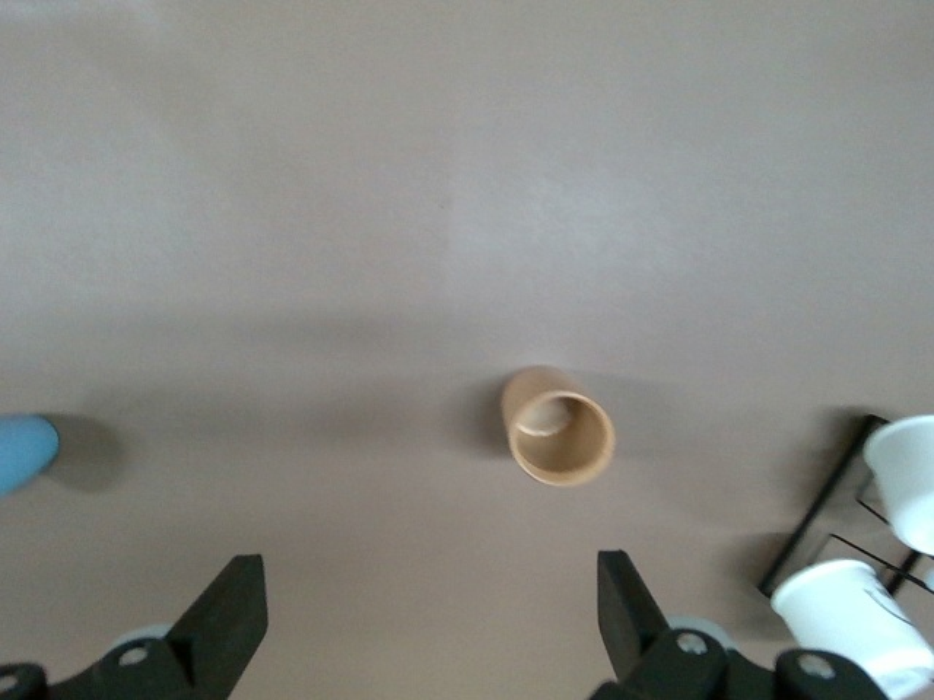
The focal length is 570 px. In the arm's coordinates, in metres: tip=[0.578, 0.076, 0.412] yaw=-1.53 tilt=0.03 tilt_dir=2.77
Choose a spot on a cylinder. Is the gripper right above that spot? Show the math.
Cylinder: at (559, 430)
Going straight down, the gripper lands at: (460, 354)
Gap right in the picture ≈ 0.094 m
Gap up in the picture ≈ -0.070 m
Picture right, in the arm's axes = (cos(yaw), sin(yaw)) = (cos(-1.53), sin(-1.53)) = (0.041, -0.999)
Picture up, in the arm's axes = (-sin(yaw), cos(yaw)) = (0.999, 0.041)
Move = gap right · picture right + gap up · picture up = 0.094 · (0.041, -0.999) + (-0.070) · (0.999, 0.041) = (-0.066, -0.097) m
Target = tip + move = (0.578, 0.076) + (-0.066, -0.097) = (0.512, -0.021) m
Distance to move = √((-0.066)² + (-0.097)²) = 0.117 m
Lined up (within 0.02 m)? 0.117 ≥ 0.02, so no
